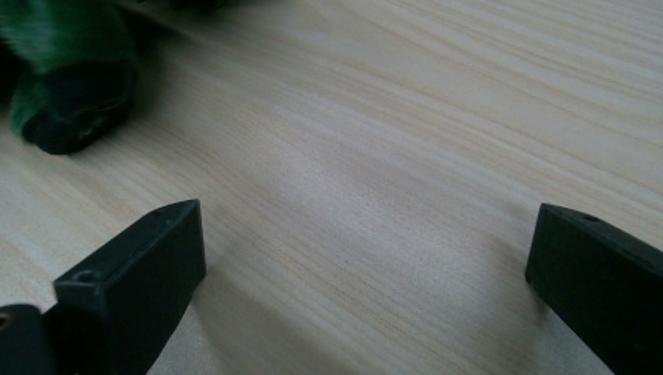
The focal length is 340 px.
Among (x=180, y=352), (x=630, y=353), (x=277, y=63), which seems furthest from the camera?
(x=277, y=63)

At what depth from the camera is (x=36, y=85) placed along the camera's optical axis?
0.10 metres

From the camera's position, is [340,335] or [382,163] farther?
[382,163]

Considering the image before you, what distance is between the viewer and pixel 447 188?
0.365 feet

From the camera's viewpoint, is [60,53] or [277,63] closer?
[60,53]

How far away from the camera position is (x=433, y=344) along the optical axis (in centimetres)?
9.0

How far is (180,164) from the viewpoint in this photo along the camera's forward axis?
0.12m

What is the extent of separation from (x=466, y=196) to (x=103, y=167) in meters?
0.12

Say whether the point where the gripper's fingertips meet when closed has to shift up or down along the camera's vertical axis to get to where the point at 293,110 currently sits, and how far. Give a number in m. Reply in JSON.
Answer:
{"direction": "up", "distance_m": 0.035}

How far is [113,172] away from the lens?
0.11 meters

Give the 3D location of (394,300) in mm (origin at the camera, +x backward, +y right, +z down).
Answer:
(-95, 18, 32)

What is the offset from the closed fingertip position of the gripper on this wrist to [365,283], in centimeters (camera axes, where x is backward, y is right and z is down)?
(1.5, 0.1, 2.1)

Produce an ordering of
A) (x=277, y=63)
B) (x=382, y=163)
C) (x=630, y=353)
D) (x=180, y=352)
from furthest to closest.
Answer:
(x=277, y=63) > (x=382, y=163) > (x=180, y=352) > (x=630, y=353)

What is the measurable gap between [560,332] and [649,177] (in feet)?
0.21

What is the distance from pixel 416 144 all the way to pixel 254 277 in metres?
0.07

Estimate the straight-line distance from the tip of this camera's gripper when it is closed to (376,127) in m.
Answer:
0.03

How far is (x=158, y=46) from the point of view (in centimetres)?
14.2

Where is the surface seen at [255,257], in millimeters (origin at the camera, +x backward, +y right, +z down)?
(-101, -22, 21)

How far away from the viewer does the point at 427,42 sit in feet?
0.47

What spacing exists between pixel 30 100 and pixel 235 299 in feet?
0.30

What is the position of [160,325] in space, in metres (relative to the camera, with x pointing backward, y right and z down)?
(-0.064, -0.032, 0.026)

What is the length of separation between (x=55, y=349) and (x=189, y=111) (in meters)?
0.10

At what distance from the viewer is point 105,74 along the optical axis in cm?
10.5

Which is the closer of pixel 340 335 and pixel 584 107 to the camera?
pixel 340 335

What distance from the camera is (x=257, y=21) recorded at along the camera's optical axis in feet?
0.49

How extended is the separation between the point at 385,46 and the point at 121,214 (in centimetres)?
11.8

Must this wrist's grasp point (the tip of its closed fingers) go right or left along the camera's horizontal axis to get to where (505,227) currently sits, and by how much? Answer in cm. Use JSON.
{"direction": "right", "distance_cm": 4.5}
